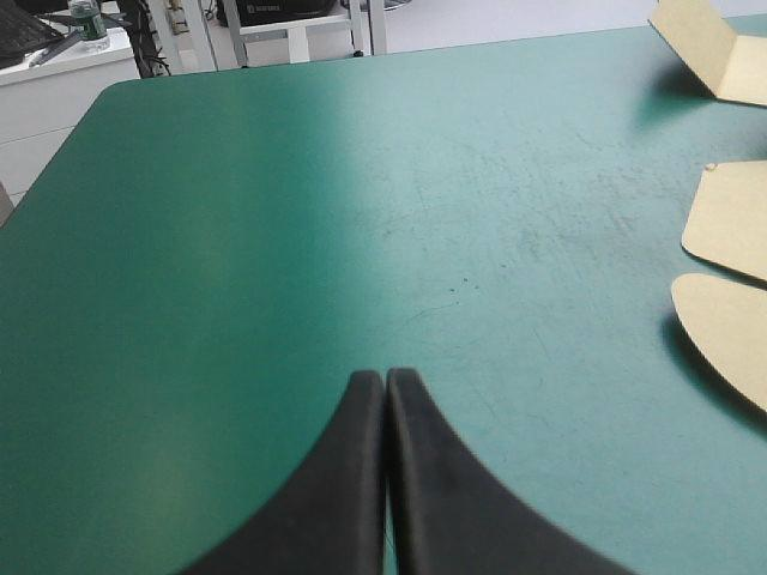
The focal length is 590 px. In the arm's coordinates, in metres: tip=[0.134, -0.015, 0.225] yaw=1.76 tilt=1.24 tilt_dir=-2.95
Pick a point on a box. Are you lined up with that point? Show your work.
Box: at (736, 336)
Going straight down, the gripper lands: below the picture
Error right in the picture ~ 0.201 m
Error up in the picture ~ 0.159 m
Picture right, in the arm's axes = (cos(yaw), sin(yaw)) = (cos(1.76), sin(1.76)) = (-0.188, 0.982)
Picture up, in the arm's axes = (-sin(yaw), cos(yaw)) = (-0.982, -0.188)
Move = error right * picture right + error up * picture up = 0.201 * (-0.188, 0.982) + 0.159 * (-0.982, -0.188) = (-0.194, 0.167) m
New position = tip + move = (0.134, -0.015) + (-0.194, 0.167) = (-0.060, 0.152) m
Distance to move = sqrt((-0.194)**2 + 0.167**2) = 0.256 m
Lined up (within 0.02 m)? 0.256 >= 0.02, so no
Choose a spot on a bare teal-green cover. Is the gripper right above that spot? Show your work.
Bare teal-green cover: at (300, 217)
Going straight down, the gripper lands: below the picture
Error right in the picture ~ -0.063 m
Error up in the picture ~ 0.311 m
Picture right, in the arm's axes = (cos(yaw), sin(yaw)) = (cos(1.76), sin(1.76)) = (-0.188, 0.982)
Picture up, in the arm's axes = (-sin(yaw), cos(yaw)) = (-0.982, -0.188)
Move = error right * picture right + error up * picture up = -0.063 * (-0.188, 0.982) + 0.311 * (-0.982, -0.188) = (-0.294, -0.120) m
New position = tip + move = (0.134, -0.015) + (-0.294, -0.120) = (-0.160, -0.135) m
Distance to move = sqrt((-0.294)**2 + (-0.120)**2) = 0.318 m
Lined up (within 0.02 m)? 0.318 >= 0.02, so no
